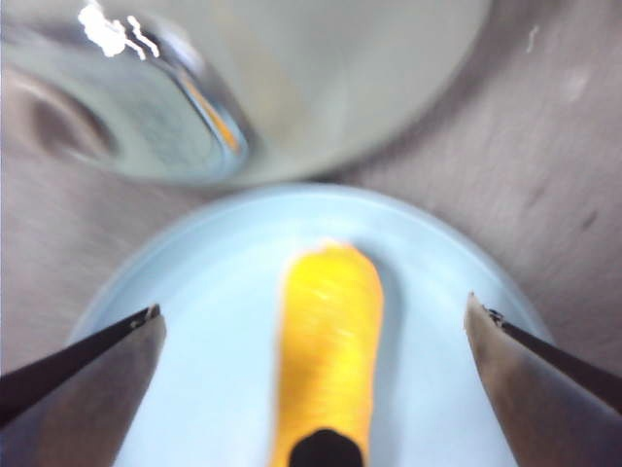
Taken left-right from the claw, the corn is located 0.4 centimeters right.
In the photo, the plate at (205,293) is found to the left of the gripper.
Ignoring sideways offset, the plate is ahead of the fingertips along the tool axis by 7.0 centimeters.
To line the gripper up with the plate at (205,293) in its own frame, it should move 5.4 centimeters left and 3.1 centimeters down.
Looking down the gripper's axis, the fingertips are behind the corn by 2.7 centimeters.
